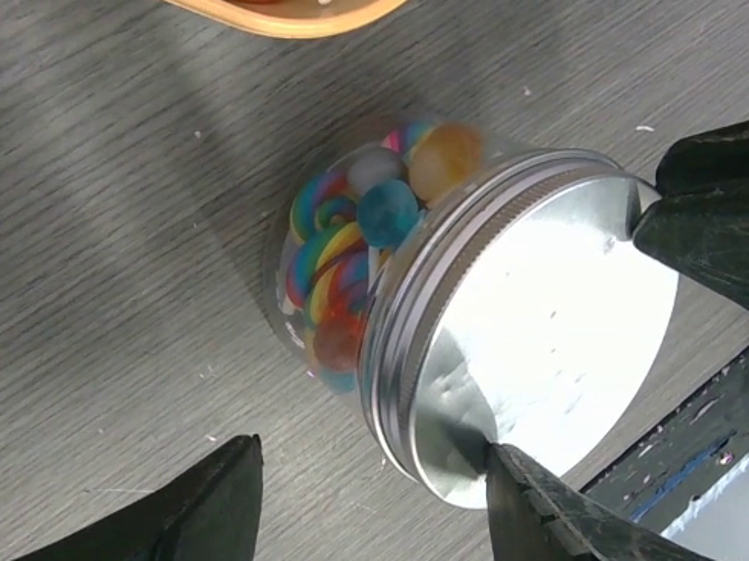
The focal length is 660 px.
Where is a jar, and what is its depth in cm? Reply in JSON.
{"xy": [470, 303], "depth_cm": 12.3}
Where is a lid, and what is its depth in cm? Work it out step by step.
Pixel: (523, 303)
Endpoints: (406, 471), (627, 176)
Size in the image = √((627 - 406)² + (471 - 176)²) = 369 px
Real size ≈ 7.4 cm
Distance = focal length × real size / size in the image = 660 × 7.4 / 369 = 13.2 cm
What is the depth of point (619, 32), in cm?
20.1
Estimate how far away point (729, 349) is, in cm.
35.7
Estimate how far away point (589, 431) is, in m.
0.169
